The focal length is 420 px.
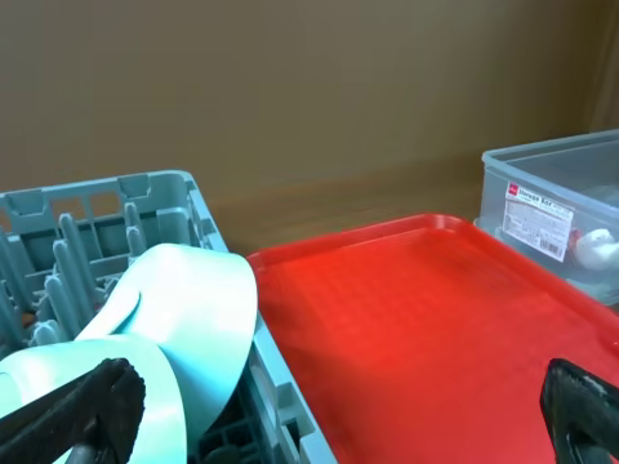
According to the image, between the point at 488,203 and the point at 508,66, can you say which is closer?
the point at 488,203

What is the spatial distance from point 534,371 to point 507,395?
3.7cm

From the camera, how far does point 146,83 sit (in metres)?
0.527

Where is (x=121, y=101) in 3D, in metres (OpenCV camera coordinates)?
(-0.227, -0.160, 0.527)

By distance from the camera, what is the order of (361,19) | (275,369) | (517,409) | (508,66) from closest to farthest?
1. (275,369)
2. (517,409)
3. (361,19)
4. (508,66)

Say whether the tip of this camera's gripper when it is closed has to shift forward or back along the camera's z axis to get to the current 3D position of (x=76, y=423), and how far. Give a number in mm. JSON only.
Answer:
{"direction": "back", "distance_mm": 18}

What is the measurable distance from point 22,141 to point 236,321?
0.438m

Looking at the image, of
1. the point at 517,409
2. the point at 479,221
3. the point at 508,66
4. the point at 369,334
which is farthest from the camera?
the point at 508,66

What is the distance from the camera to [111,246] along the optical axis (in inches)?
17.40

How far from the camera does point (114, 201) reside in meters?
0.436

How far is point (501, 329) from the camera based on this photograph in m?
0.357

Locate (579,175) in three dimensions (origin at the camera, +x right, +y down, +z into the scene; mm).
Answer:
(368, -77, 540)

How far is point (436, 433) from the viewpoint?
270 millimetres

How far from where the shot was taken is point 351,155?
2.233 ft

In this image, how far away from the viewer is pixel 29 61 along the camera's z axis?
47.7cm

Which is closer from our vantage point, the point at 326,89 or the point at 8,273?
the point at 8,273

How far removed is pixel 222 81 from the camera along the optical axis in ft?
1.833

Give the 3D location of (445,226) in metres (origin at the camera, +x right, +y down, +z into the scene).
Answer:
(0.172, -0.007, 0.514)

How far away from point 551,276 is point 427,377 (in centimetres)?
18.6

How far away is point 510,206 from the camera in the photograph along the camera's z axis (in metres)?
0.433

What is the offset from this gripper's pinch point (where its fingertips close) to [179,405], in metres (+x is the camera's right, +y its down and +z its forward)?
(-0.060, 0.038, 0.082)

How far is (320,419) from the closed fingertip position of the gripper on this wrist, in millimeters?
214

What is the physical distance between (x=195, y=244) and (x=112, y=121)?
24.5cm

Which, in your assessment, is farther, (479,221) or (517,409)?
(479,221)

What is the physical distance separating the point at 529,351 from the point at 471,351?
4.9 centimetres

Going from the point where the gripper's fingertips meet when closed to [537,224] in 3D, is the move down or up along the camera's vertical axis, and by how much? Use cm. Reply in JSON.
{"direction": "up", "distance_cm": 4.1}

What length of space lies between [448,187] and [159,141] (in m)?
0.421
